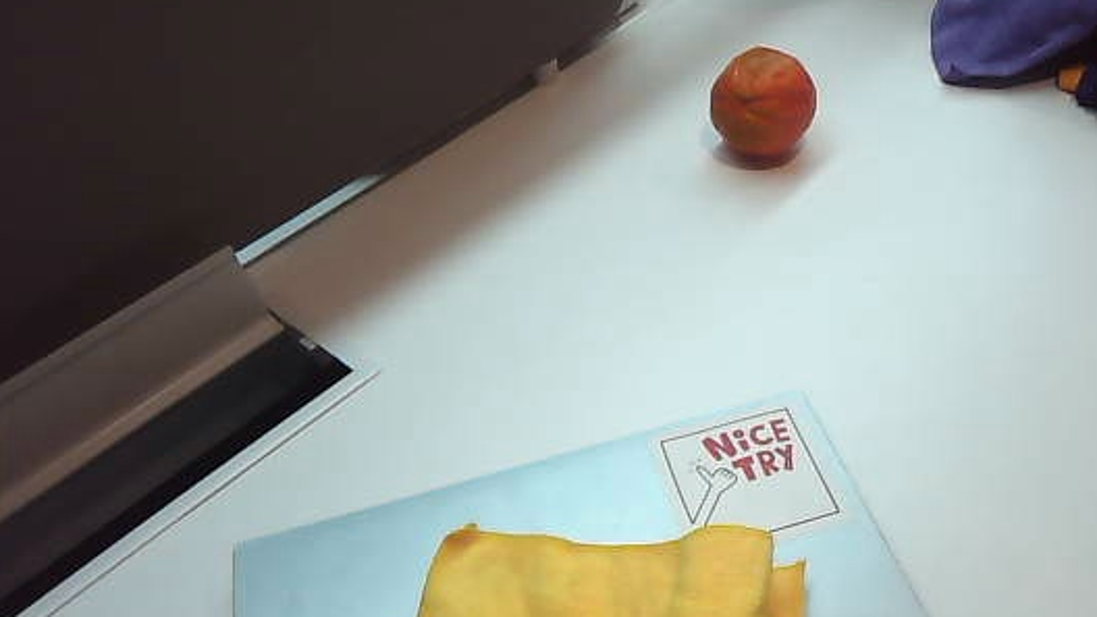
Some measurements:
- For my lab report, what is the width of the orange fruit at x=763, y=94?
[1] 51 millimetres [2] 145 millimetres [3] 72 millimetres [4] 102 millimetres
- 3
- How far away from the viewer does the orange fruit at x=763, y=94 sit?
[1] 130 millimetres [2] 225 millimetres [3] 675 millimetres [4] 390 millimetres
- 3
